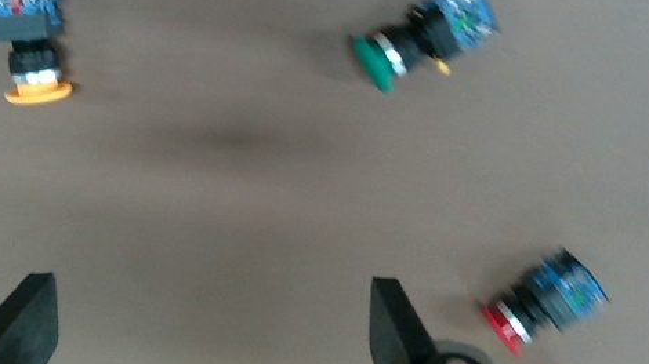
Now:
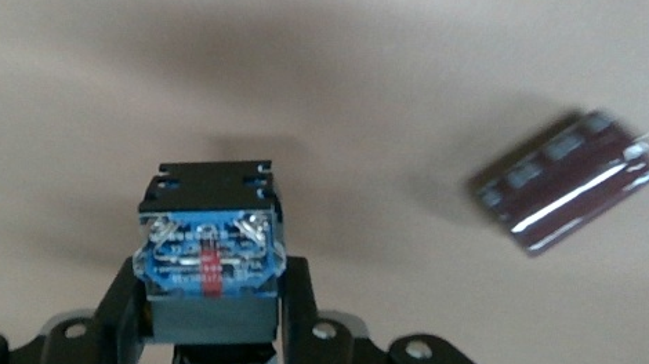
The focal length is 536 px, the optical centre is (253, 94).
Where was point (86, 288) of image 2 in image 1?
out of view
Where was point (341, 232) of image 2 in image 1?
out of view
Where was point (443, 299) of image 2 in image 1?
out of view
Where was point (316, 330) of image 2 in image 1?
on the gripper
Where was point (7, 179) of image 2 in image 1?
out of view
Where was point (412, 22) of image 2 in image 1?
out of view
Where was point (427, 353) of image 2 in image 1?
on the gripper
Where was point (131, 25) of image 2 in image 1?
out of view
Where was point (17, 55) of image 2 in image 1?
out of view
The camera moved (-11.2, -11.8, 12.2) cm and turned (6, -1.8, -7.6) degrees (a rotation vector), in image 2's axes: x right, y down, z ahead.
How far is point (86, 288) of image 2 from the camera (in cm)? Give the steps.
In image 1: out of view, so can't triangulate
Depth: about 22.5 cm
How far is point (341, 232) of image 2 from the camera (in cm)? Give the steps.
In image 1: out of view, so can't triangulate
Depth: about 21.3 cm
